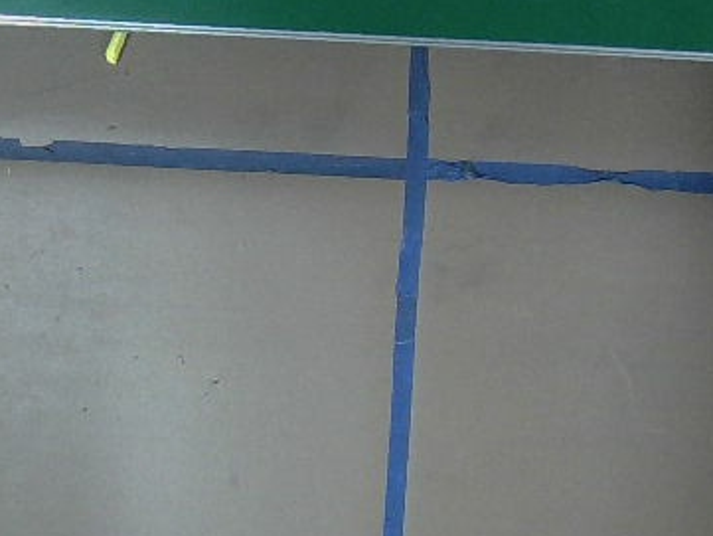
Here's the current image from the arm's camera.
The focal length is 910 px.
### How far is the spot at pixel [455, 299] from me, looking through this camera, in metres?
Estimated at 0.455 metres.

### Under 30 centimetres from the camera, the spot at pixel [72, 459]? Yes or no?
no

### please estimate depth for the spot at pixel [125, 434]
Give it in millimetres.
464 millimetres, roughly.

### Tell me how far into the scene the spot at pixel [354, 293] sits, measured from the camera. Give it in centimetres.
45.6 centimetres, roughly.

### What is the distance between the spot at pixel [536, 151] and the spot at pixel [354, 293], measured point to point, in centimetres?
approx 11.3 centimetres

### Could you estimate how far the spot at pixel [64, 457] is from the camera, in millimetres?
It's about 466 millimetres away.

